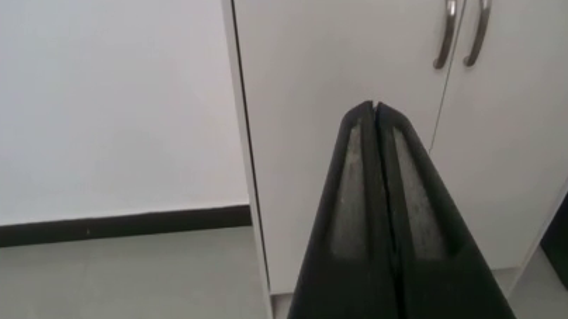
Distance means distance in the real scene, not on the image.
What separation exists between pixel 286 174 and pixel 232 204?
19.22 inches

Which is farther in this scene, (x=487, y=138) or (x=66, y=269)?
(x=66, y=269)

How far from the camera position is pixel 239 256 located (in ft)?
3.494

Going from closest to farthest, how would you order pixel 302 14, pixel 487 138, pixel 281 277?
pixel 302 14, pixel 487 138, pixel 281 277

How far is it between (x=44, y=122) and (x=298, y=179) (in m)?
0.535

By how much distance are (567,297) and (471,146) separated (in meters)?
0.602

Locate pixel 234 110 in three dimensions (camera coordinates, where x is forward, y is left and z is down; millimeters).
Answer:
(886, 92, -94)

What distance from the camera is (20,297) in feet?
3.398

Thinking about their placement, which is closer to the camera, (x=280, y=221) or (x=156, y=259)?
(x=280, y=221)

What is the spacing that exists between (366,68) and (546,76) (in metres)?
0.238

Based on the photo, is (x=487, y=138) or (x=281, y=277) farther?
(x=281, y=277)

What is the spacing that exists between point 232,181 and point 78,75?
371 millimetres

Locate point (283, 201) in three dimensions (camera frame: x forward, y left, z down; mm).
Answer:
(650, -1, 58)

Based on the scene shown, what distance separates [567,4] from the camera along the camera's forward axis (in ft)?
1.535

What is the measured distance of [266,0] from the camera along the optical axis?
43.5 centimetres

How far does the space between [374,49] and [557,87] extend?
0.262 m

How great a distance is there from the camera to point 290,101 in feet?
1.719

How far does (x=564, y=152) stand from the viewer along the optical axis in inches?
25.22

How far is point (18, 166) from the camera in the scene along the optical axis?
3.141 feet

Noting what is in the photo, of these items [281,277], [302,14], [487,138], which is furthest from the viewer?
[281,277]

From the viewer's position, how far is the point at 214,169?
99.6 centimetres

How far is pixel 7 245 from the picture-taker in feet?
3.630

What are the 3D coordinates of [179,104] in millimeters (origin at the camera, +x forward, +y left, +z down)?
(873, 191, -102)
